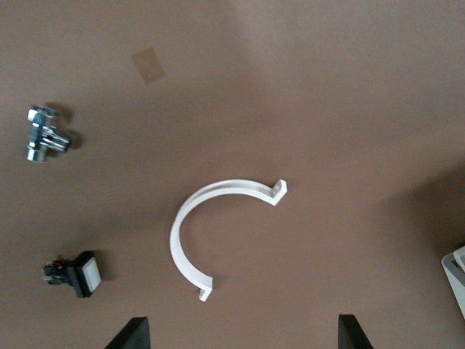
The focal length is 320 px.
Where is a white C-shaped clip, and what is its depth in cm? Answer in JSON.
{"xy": [178, 222], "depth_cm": 39.0}
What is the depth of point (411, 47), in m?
0.338
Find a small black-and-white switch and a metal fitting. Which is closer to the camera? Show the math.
Small black-and-white switch: at (76, 276), depth ~ 38.4 cm
Metal fitting: at (45, 141), depth ~ 33.0 cm
Compare the depths: 33.0 < 38.4
Closer: metal fitting
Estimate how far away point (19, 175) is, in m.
0.354
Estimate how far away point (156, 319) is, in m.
0.464
